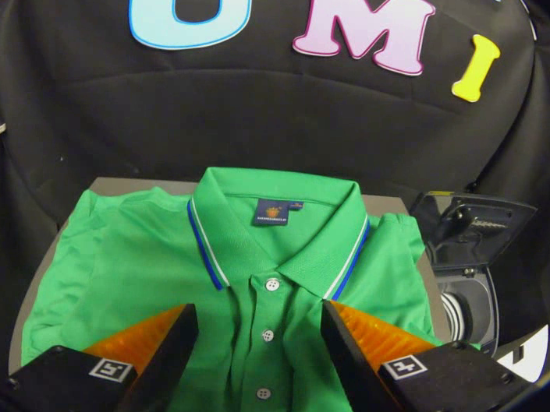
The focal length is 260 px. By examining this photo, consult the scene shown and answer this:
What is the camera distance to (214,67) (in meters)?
0.517

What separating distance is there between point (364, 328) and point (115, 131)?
2.563 feet

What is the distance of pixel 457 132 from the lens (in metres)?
0.680

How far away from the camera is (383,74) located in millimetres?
547

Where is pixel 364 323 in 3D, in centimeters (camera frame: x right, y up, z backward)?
(4.6, -6.8, -11.1)

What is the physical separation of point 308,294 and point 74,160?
0.885 metres

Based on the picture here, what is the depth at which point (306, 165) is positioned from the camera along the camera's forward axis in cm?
77.0

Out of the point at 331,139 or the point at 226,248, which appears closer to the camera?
the point at 226,248

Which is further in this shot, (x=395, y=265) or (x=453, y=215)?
(x=453, y=215)

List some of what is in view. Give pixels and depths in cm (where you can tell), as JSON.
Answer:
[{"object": "washing machine", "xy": [470, 283]}, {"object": "polo shirt", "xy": [146, 268], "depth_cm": 18.1}, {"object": "table", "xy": [122, 187]}]

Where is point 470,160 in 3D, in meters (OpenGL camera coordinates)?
(0.772, 0.208, -0.770)

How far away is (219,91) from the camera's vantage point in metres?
0.570

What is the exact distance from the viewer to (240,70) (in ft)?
1.745

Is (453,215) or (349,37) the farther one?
(349,37)

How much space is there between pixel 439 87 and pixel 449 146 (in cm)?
25.9

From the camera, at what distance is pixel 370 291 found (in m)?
0.178

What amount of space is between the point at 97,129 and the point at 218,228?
2.211 ft

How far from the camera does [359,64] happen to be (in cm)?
52.9
